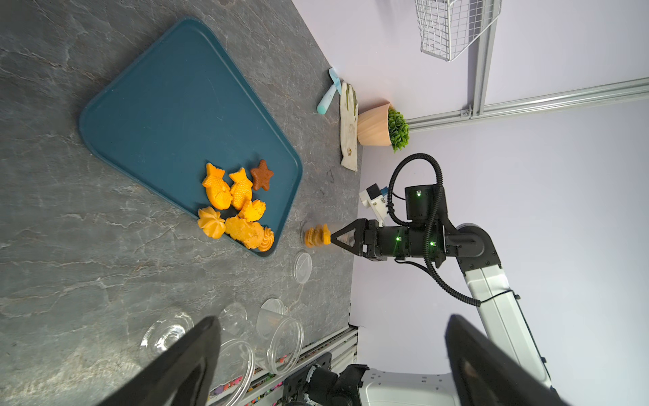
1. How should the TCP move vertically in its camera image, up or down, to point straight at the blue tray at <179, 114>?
up
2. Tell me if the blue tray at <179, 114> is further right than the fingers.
nope
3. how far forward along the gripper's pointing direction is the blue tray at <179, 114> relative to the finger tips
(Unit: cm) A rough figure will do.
24
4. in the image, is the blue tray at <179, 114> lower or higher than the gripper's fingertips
higher
